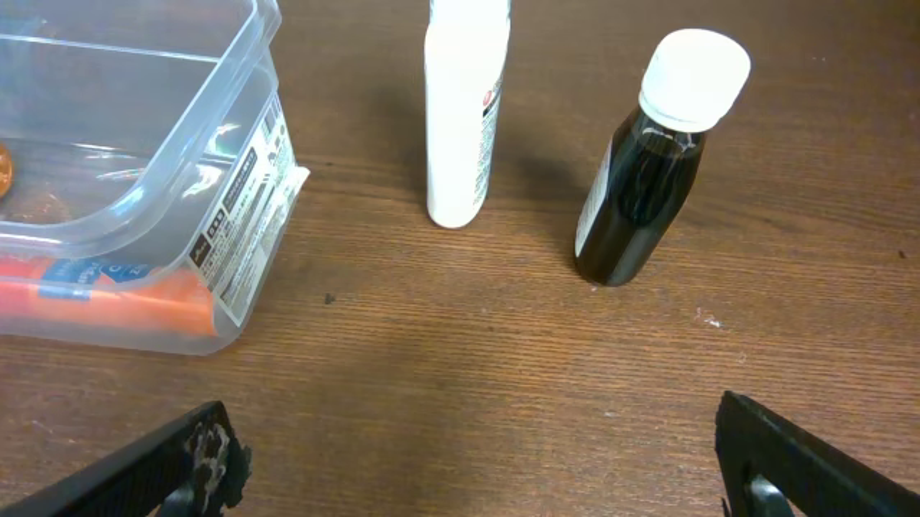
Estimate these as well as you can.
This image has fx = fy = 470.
(1) In a sideways sweep starting at the far right edge of the camera view, does the gripper line up with the white cap located at column 695, row 81 after or before its current spot?
Solution: before
(2) In a left-right flipped copy of this image, is the white cap located at column 695, row 81 to the right or left of the gripper?
Solution: left
